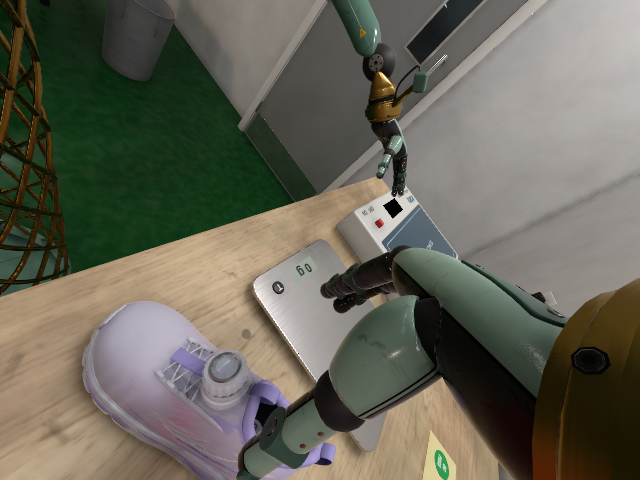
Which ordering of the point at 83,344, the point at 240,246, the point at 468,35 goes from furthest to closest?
the point at 468,35
the point at 240,246
the point at 83,344

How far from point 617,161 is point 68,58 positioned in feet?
8.97

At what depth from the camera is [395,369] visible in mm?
71

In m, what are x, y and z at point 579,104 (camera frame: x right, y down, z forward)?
(1.196, -0.624, 1.217)

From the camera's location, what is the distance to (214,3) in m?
1.98

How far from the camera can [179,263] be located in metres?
0.30

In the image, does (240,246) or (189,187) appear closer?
(240,246)

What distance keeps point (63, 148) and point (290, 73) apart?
1.30 m

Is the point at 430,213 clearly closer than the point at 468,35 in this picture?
No

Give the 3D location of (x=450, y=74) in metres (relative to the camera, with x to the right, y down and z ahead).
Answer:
(0.653, -0.828, 1.322)

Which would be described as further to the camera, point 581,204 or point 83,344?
point 581,204

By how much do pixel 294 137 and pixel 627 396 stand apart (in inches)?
78.68

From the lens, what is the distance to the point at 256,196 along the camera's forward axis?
1.79m

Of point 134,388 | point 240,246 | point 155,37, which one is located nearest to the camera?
point 134,388

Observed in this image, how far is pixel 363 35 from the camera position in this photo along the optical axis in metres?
0.42

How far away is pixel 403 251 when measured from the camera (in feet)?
0.36

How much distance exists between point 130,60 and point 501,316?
6.864 ft

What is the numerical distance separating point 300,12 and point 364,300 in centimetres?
214.7

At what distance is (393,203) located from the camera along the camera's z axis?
700mm

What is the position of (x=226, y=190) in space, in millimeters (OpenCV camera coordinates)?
(-577, -306, 1631)

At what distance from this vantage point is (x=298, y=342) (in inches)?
13.05

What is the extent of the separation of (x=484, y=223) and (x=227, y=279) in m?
1.63

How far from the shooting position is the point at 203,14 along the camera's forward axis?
2.06 meters
